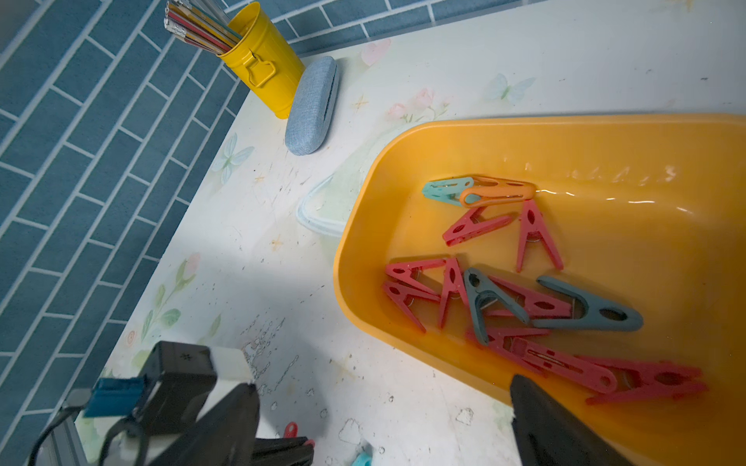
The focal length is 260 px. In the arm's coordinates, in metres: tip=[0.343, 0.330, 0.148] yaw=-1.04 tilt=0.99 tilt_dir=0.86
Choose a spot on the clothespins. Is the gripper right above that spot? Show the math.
Clothespins: at (504, 298)
Where the gripper would land: (457, 385)
Error right in the image ≈ 0.045 m
Error up in the image ≈ 0.053 m
Image right, in the arm's axes = (cos(yaw), sin(yaw)) = (cos(-1.04), sin(-1.04)) = (0.506, -0.862)
Image up, in the arm's axes = (-sin(yaw), cos(yaw)) = (0.862, 0.506)
Move = error right × image right + error up × image up = 0.045 × (0.506, -0.862) + 0.053 × (0.862, 0.506) = (0.068, -0.012) m
Goal = tip + move = (0.343, 0.330) + (0.068, -0.012) = (0.411, 0.318) m
Distance to move = √(0.068² + (-0.012)²) = 0.069 m
Lined up (within 0.02 m)? 0.069 ≥ 0.02, so no
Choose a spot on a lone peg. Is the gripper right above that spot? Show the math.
Lone peg: at (531, 221)
Where the gripper would land: (457, 385)
Error right in the image ≈ 0.076 m
Error up in the image ≈ 0.113 m
Image right, in the arm's axes = (cos(yaw), sin(yaw)) = (cos(-1.04), sin(-1.04)) = (0.506, -0.862)
Image up, in the arm's axes = (-sin(yaw), cos(yaw)) = (0.862, 0.506)
Move = error right × image right + error up × image up = 0.076 × (0.506, -0.862) + 0.113 × (0.862, 0.506) = (0.136, -0.008) m
Goal = tip + move = (0.343, 0.330) + (0.136, -0.008) = (0.479, 0.322) m
Distance to move = √(0.136² + (-0.008)²) = 0.136 m
Lined up (within 0.02 m)? 0.136 ≥ 0.02, so no
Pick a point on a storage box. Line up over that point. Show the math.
Storage box: at (363, 225)
Where the gripper would land: (457, 385)
Error right in the image ≈ -0.054 m
Error up in the image ≈ 0.117 m
Image right, in the arm's axes = (cos(yaw), sin(yaw)) = (cos(-1.04), sin(-1.04)) = (0.506, -0.862)
Image up, in the arm's axes = (-sin(yaw), cos(yaw)) = (0.862, 0.506)
Move = error right × image right + error up × image up = -0.054 × (0.506, -0.862) + 0.117 × (0.862, 0.506) = (0.074, 0.106) m
Goal = tip + move = (0.343, 0.330) + (0.074, 0.106) = (0.417, 0.436) m
Distance to move = √(0.074² + 0.106²) = 0.129 m
Already lined up (within 0.02 m)? 0.129 ≥ 0.02, so no
